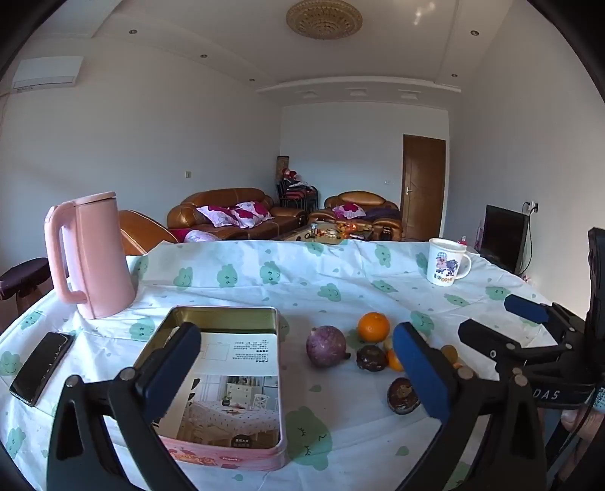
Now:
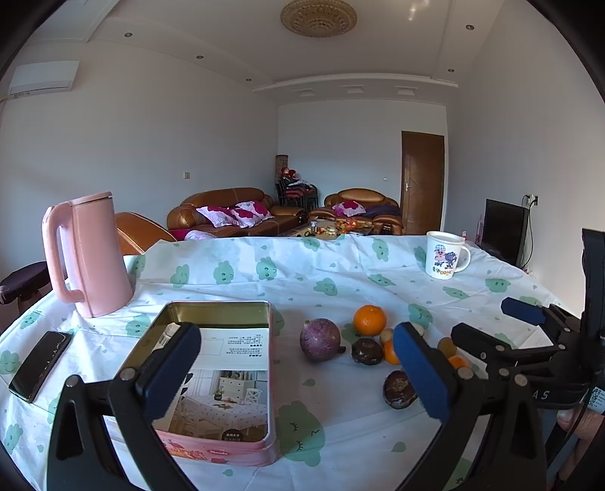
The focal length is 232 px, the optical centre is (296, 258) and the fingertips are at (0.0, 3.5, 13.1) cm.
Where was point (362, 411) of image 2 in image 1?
[367, 416]
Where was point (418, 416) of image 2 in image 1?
[421, 421]
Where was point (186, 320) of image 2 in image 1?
[187, 321]
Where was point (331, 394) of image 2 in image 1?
[337, 400]
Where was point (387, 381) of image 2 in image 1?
[391, 387]
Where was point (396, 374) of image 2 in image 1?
[400, 381]
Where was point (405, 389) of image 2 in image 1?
[408, 396]
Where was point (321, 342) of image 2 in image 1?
[328, 349]
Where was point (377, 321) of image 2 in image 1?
[381, 328]
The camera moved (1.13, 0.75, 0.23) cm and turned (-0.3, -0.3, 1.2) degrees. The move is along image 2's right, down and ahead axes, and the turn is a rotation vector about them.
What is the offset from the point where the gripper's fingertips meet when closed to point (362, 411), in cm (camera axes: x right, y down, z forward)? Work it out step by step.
Match in image 1: (367, 416)
Lens distortion: too large to triangulate
Depth by eye ≈ 17.9 cm
Right of the camera ≈ 6.3 cm
Down from the camera ≈ 14.5 cm
Offset = (right, down, depth) − fingertips = (6.3, 14.5, 17.9) − (0.0, 3.5, 13.1) = (6.3, 11.0, 4.8) cm
Between the fingers? no
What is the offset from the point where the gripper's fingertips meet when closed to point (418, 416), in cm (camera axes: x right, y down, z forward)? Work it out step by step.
Match in image 1: (421, 421)
Lens distortion: too large to triangulate
Depth by eye ≈ 16.0 cm
Right of the camera ≈ 11.8 cm
Down from the camera ≈ 15.2 cm
Offset = (right, down, depth) − fingertips = (11.8, 15.2, 16.0) − (0.0, 3.5, 13.1) = (11.8, 11.7, 2.9) cm
Between the fingers? no
